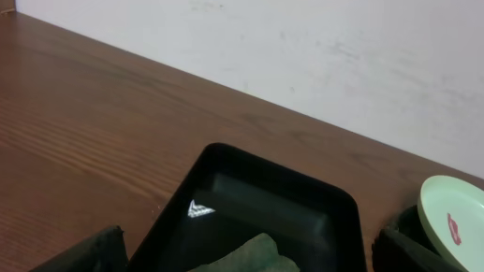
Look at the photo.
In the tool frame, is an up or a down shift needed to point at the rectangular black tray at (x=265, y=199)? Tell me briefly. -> The gripper should go down.
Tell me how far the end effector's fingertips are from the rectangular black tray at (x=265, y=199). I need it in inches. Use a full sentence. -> From the fingertips, the distance to the rectangular black tray at (x=265, y=199) comes to 11 inches.
